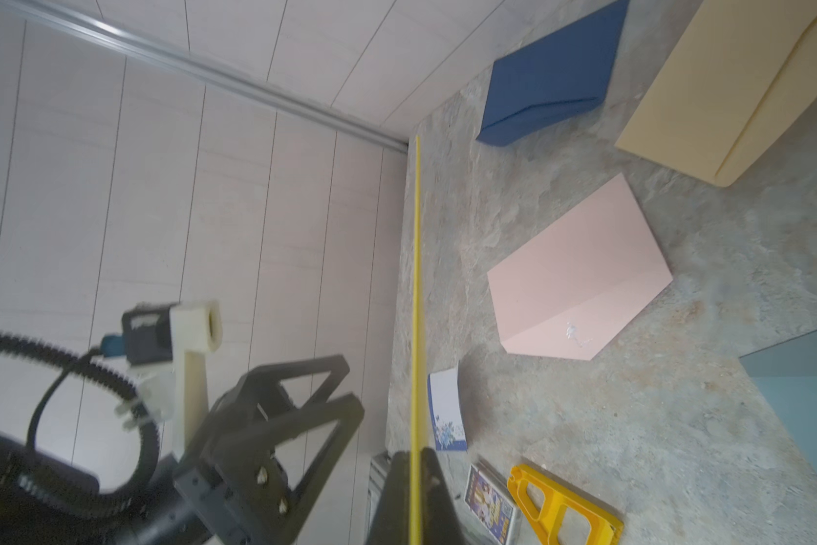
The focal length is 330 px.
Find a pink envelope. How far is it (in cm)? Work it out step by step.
Pixel: (577, 281)
Endpoints: (502, 343), (650, 231)
Apparent span = sqrt((650 - 502)^2 + (343 - 231)^2) = 186 px
Real span: about 22.7 cm
Distance = focal length * real span / apparent span = 330 * 22.7 / 186 = 40.3 cm
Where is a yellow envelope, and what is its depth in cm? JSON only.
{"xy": [779, 24], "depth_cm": 26.8}
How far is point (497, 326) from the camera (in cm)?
50.3
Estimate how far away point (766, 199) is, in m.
0.27
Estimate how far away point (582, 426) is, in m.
0.38
